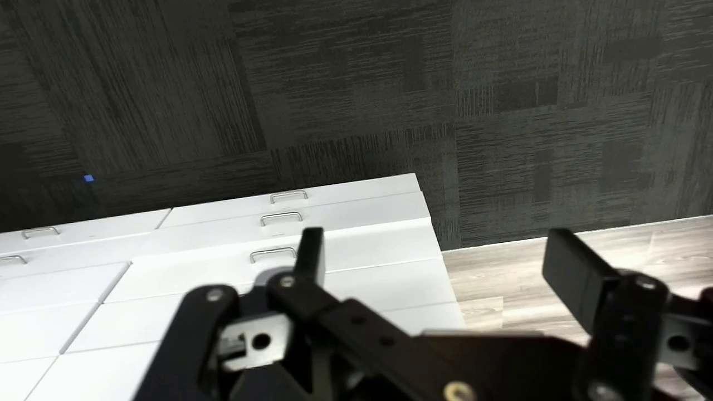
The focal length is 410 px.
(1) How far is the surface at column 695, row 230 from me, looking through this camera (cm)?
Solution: About 152.9 cm.
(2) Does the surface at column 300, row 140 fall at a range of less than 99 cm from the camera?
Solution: Nope.
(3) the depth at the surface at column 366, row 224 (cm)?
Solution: About 104.3 cm.
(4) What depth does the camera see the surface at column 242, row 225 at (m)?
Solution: About 1.146 m.
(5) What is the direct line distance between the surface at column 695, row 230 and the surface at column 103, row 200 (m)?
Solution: About 2.156 m.
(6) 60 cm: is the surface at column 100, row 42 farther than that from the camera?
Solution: Yep.
